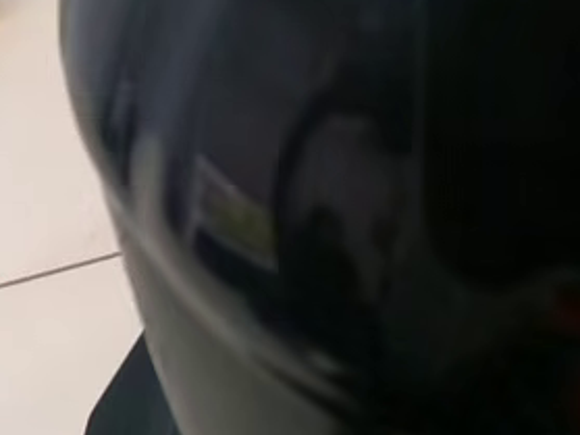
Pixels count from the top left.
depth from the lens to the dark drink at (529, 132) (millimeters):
63
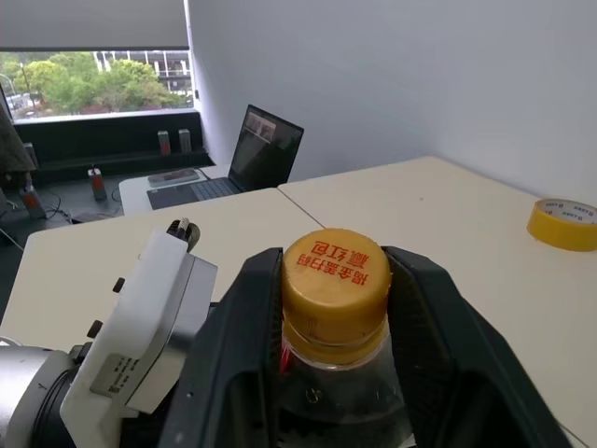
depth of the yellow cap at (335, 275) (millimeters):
85
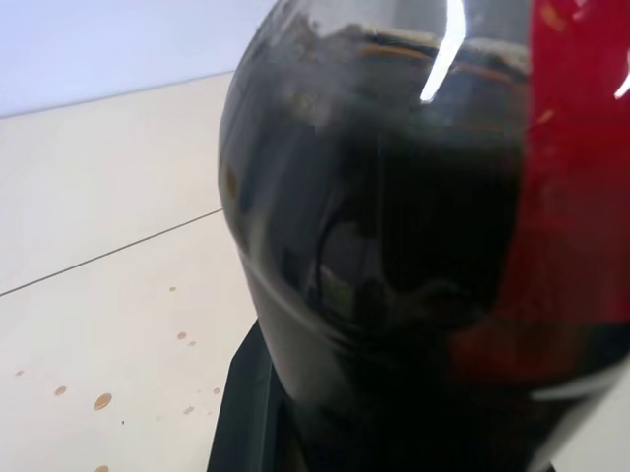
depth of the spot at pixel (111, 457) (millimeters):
151
